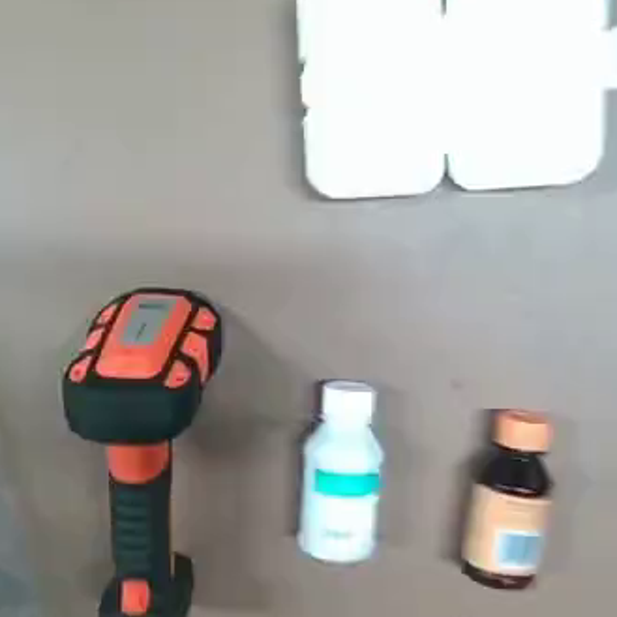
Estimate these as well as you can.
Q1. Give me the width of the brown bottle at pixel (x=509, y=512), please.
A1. 42 mm

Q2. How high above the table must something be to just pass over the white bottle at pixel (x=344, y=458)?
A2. 44 mm

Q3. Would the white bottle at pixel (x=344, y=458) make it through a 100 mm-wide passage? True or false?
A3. True

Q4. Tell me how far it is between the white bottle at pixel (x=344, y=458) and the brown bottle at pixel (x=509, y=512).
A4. 98 mm

